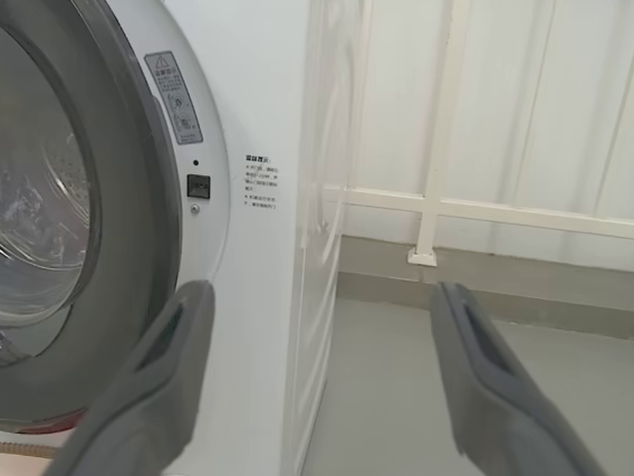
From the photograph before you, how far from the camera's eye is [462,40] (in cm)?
107.7

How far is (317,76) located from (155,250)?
0.644 ft

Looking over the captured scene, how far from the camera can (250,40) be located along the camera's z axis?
0.416 meters

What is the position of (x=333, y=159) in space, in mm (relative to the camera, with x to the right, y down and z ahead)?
(15, -94, 638)

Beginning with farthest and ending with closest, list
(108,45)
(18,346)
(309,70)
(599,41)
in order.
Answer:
(599,41) > (18,346) > (309,70) > (108,45)

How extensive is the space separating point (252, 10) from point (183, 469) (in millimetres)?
454

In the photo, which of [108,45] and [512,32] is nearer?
[108,45]

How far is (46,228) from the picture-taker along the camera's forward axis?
0.554m

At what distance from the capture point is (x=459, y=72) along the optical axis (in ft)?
3.621

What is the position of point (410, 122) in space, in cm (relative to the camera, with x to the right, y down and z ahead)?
(20.1, -26.0, 121.4)

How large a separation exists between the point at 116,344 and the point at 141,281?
7.1 centimetres

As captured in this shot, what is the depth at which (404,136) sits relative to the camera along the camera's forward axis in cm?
122.7

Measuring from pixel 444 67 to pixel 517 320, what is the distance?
57.2 centimetres

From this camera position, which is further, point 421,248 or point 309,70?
point 421,248

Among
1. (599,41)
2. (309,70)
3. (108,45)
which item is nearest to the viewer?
(108,45)

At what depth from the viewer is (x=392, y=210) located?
47.21 inches

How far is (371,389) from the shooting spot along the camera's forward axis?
0.931 metres

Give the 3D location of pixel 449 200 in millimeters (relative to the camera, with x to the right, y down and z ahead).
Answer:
(284, -85, 1214)

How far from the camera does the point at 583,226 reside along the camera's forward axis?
3.927ft

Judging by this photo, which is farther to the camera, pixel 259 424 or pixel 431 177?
pixel 431 177

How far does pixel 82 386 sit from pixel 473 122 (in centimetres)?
99.6

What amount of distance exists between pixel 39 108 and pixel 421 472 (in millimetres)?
665

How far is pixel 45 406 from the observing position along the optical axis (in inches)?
20.23
